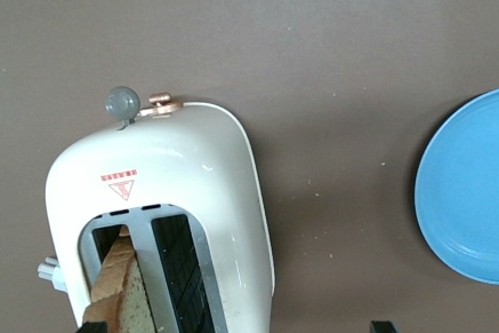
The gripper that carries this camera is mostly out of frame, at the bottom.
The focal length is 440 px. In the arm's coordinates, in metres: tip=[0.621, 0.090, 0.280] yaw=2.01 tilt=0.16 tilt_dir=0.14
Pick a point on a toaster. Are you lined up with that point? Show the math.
Toaster: at (219, 215)
Where the gripper would land: (271, 156)
Error right in the picture ≈ -0.028 m
Error up in the picture ≈ -0.002 m
Picture right, in the arm's axes = (cos(yaw), sin(yaw)) = (cos(2.01), sin(2.01)) = (-0.425, 0.905)
Picture up, in the arm's axes = (-sin(yaw), cos(yaw)) = (-0.905, -0.425)
Move = error right * picture right + error up * picture up = -0.028 * (-0.425, 0.905) + (-0.002) * (-0.905, -0.425) = (0.014, -0.024) m
Goal = tip + move = (0.621, 0.090) + (0.014, -0.024) = (0.635, 0.066) m
Distance to move = sqrt(0.014^2 + (-0.024)^2) = 0.028 m
Lined up (within 0.02 m)? 0.028 >= 0.02, so no
